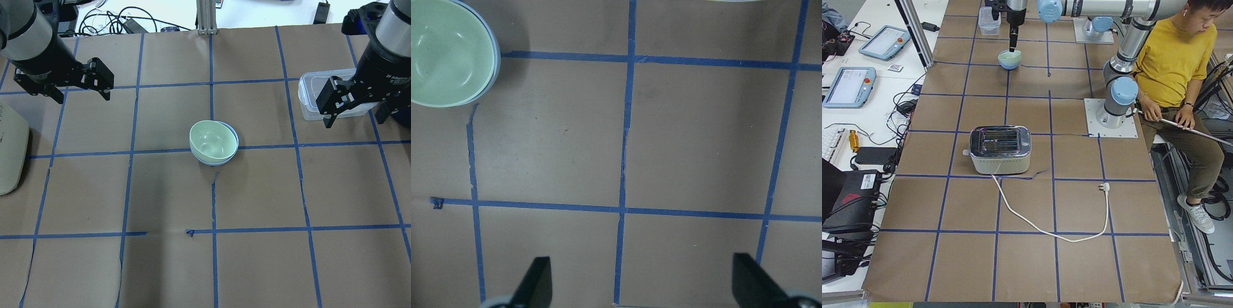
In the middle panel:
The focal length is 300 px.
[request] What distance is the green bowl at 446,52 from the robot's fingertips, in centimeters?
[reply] around 42.6 centimetres
